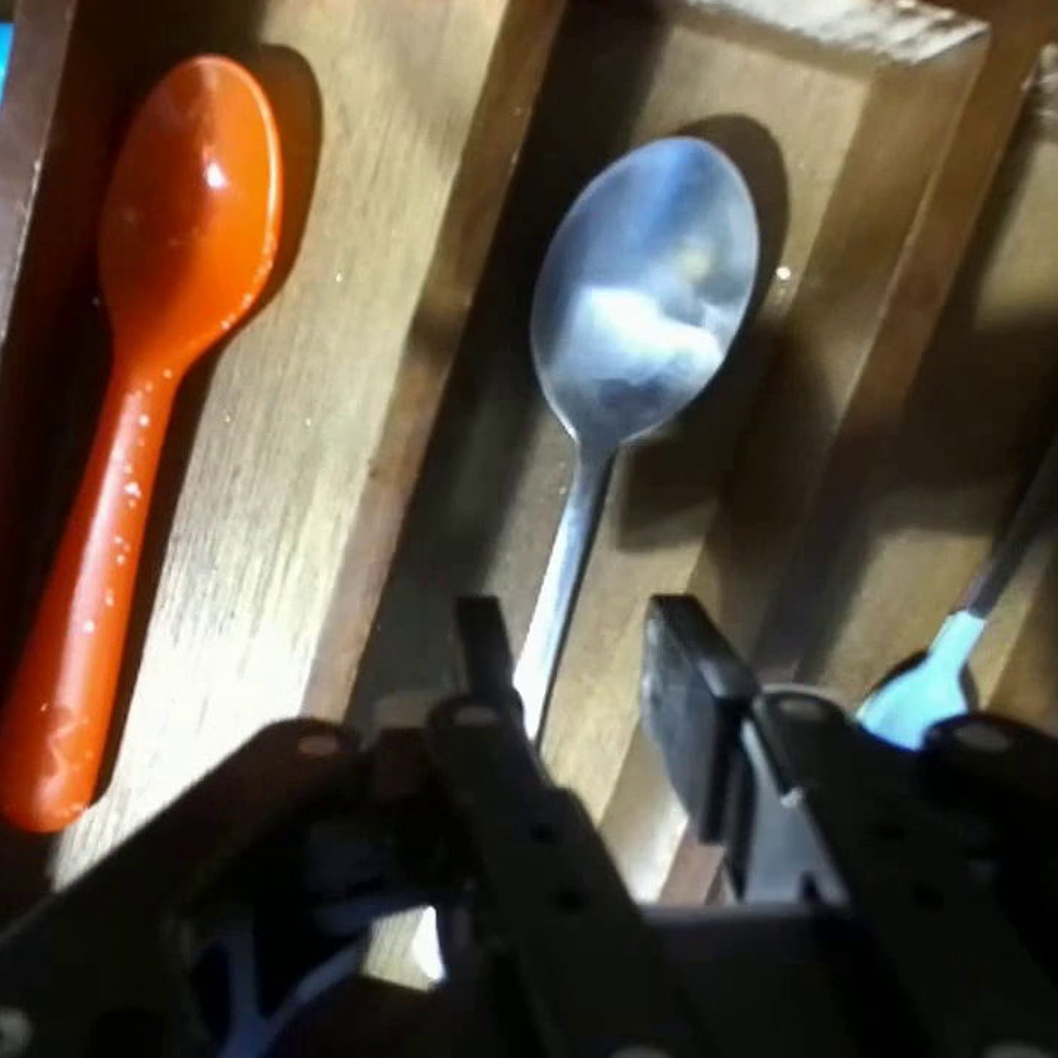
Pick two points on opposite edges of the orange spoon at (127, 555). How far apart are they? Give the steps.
Physical span ≈ 15.6 cm
Edge pixels: (73, 824), (227, 58)
Apparent span = √((227 - 73)² + (824 - 58)²) = 781 px
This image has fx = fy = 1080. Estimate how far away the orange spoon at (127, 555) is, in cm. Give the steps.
Distance = focal length · physical span / apparent span = 1080 · 15.6 / 781 = 21.6 cm
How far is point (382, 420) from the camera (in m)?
0.217
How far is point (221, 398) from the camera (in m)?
0.216
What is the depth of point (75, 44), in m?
0.173
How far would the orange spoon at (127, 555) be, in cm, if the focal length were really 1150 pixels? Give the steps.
Distance = focal length · physical span / apparent span = 1150 · 15.6 / 781 = 23.0 cm
